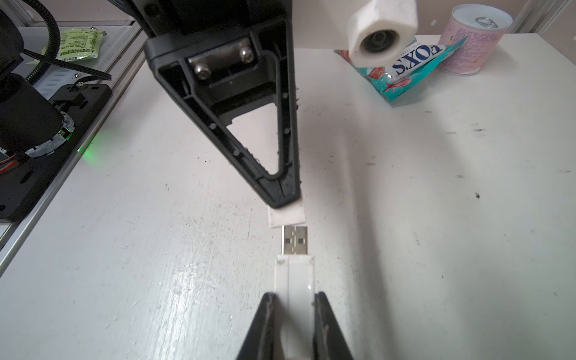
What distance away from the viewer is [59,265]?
197mm

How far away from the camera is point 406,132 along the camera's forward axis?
10.45 inches

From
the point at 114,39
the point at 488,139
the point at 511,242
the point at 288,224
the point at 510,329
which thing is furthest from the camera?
the point at 114,39

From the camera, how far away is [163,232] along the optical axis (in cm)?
20.9

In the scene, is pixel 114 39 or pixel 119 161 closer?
pixel 119 161

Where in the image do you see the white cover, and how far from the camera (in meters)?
(287, 217), 0.103 meters

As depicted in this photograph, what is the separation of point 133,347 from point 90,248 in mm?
98

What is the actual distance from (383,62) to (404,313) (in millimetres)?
172

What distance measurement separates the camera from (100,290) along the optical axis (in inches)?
7.25

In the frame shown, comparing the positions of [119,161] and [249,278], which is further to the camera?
[119,161]

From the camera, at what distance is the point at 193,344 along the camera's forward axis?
0.16 metres

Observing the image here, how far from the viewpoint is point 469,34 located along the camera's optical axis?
0.933 ft

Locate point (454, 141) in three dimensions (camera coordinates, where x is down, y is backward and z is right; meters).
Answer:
(-0.043, -0.255, 0.201)

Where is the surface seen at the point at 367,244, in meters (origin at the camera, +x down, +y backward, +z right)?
(0.055, -0.195, 0.073)

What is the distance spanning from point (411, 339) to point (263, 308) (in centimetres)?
14.1

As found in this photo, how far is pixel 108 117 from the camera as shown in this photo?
0.30m

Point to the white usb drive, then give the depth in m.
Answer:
(293, 274), 0.095 m

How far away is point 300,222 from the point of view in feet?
0.34

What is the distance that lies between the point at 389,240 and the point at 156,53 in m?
0.21
